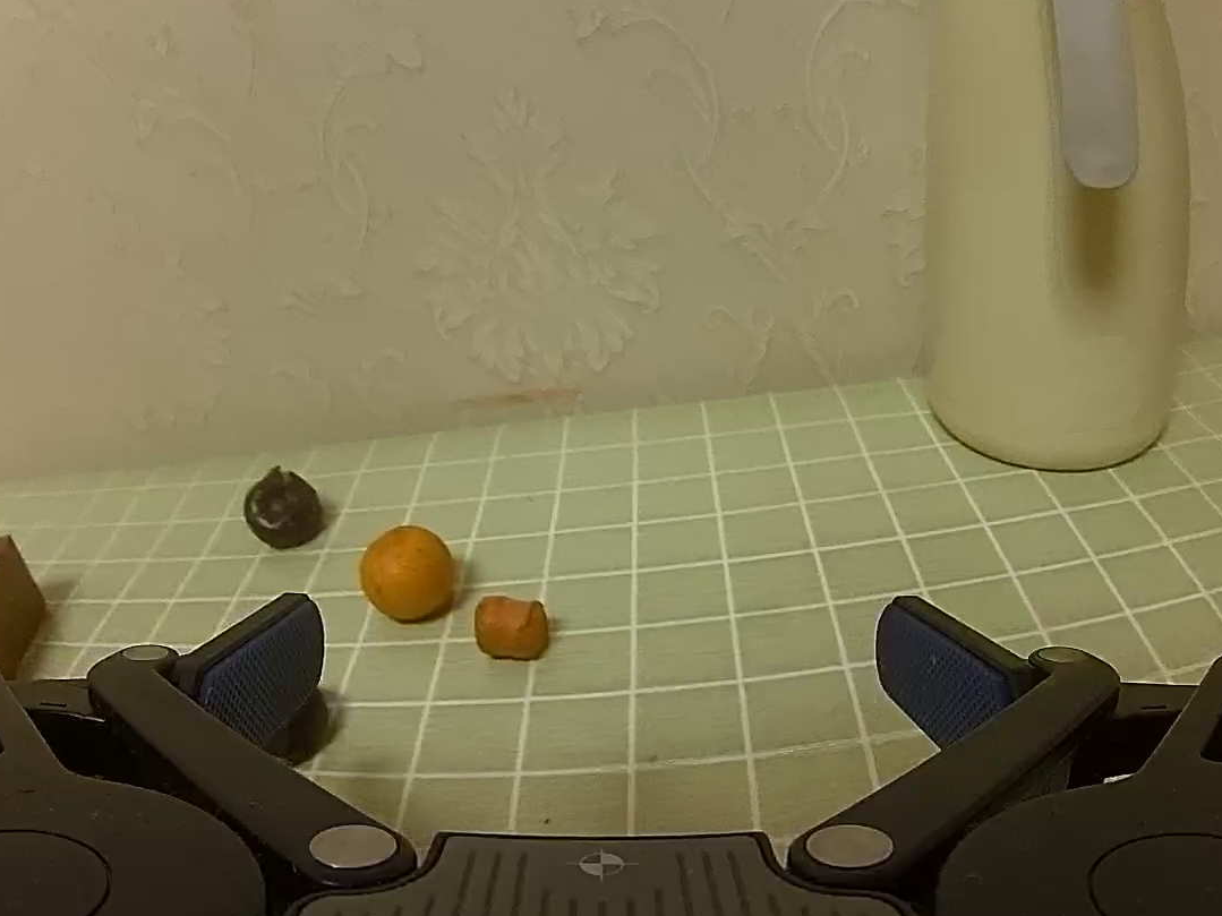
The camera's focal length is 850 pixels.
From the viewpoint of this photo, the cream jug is 31 centimeters away.
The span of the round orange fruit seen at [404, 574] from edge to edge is 4 centimeters.
